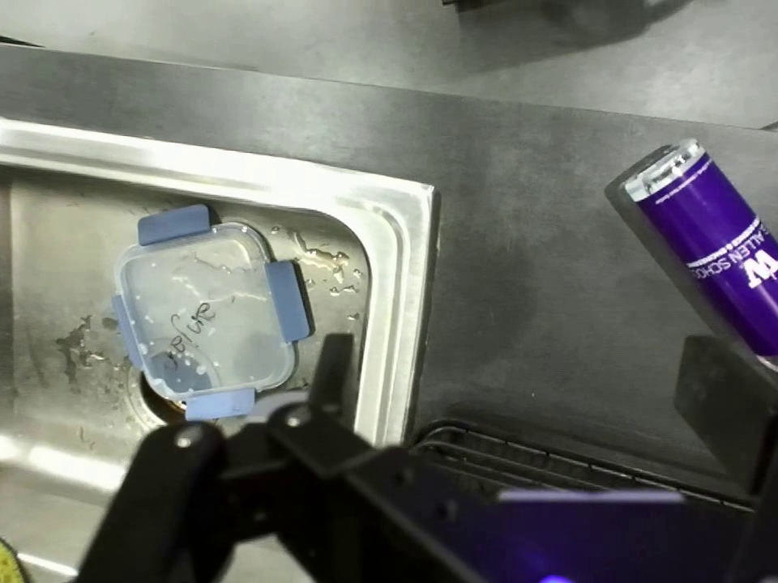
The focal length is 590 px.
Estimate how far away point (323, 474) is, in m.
0.095
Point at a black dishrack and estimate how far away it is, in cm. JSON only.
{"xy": [538, 452], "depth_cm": 38.8}
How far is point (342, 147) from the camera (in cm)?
42.0
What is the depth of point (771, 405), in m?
0.124
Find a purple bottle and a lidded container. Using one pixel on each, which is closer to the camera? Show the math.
Purple bottle: pixel (737, 255), depth ≈ 34.0 cm
Lidded container: pixel (206, 308), depth ≈ 59.5 cm
Compare the depths: 34.0 < 59.5
Closer to the camera: purple bottle
